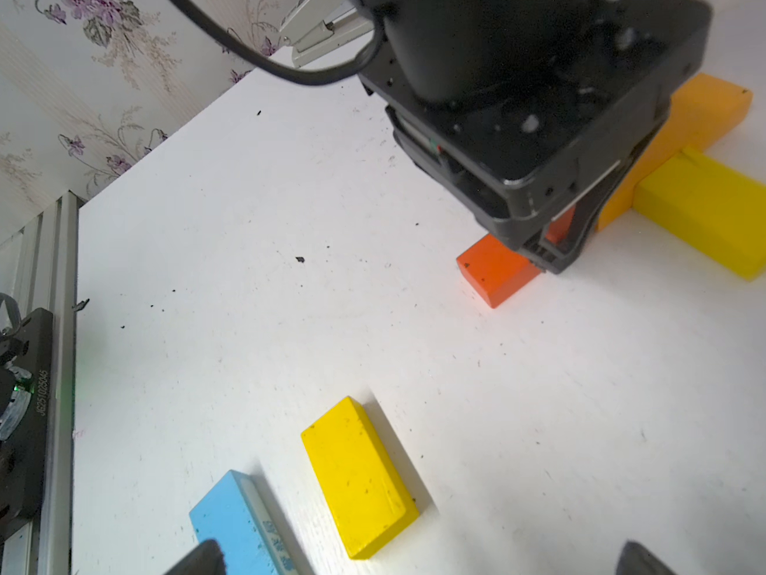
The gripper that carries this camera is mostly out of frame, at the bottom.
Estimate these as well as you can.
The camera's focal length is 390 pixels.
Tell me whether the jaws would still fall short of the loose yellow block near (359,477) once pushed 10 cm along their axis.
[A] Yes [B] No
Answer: B
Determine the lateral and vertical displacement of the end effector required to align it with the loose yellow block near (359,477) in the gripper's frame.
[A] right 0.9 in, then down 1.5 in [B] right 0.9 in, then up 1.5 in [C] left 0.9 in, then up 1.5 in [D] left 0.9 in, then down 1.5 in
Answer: D
